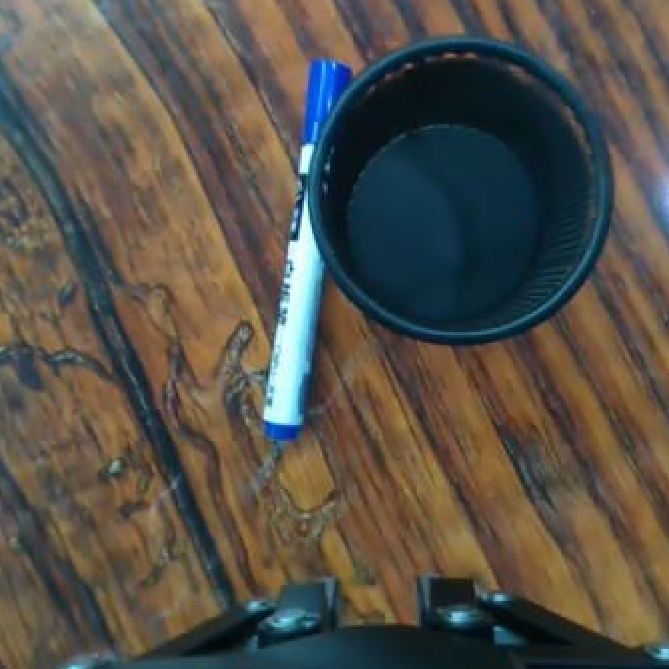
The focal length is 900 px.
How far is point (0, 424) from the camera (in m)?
0.364
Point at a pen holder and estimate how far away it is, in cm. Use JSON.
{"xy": [458, 164], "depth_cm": 35.7}
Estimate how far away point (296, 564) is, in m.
0.365
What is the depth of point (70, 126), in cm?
36.1
